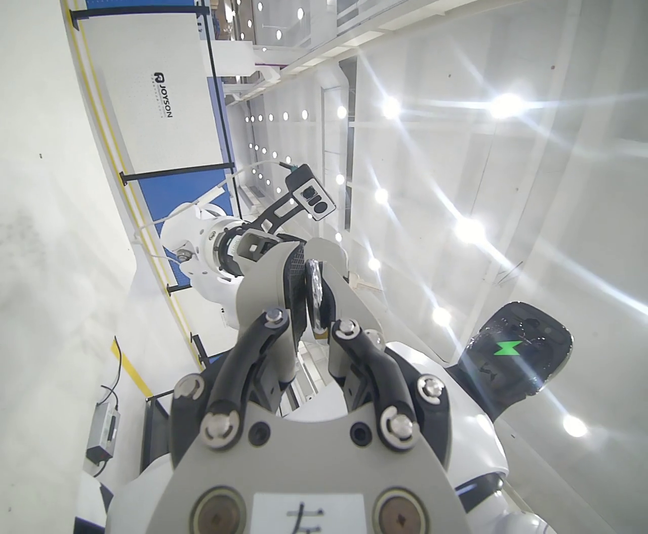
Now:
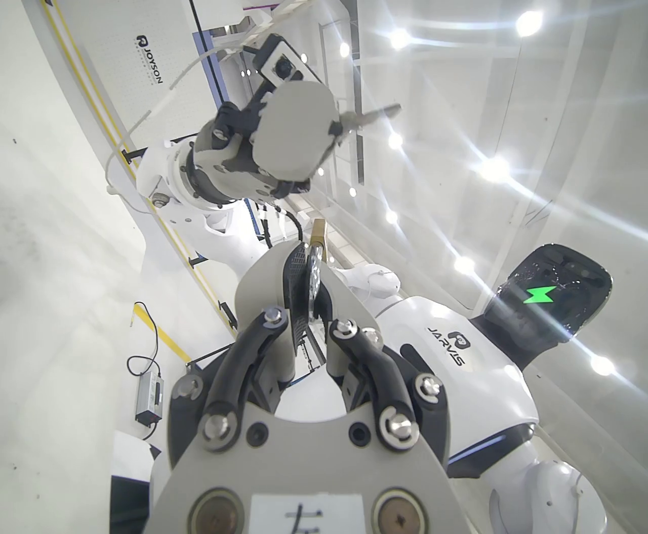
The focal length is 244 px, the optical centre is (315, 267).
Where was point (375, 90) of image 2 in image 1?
[366, 149]
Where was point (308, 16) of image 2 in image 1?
[312, 79]
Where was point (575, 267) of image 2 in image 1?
[539, 324]
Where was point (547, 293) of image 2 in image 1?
[514, 347]
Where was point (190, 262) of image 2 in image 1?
[168, 289]
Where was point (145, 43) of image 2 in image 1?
[161, 80]
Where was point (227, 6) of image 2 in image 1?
[242, 59]
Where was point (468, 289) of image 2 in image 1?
[443, 341]
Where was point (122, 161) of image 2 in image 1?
[118, 182]
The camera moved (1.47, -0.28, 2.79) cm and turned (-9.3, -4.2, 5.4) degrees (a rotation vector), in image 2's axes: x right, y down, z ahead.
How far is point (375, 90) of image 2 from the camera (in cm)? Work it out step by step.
Match in image 1: (366, 149)
Lens distortion: small
With the camera's turn undone = (366, 149) rotated by (9.3, 4.2, -5.4) degrees = (376, 87)
Shift in y = 87 - 90 = -3 px, too small to triangulate
Depth by eye ≈ 402.0 cm
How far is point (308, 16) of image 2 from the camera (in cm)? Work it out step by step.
Match in image 1: (312, 79)
Lens distortion: too large to triangulate
Depth by eye ≈ 423.7 cm
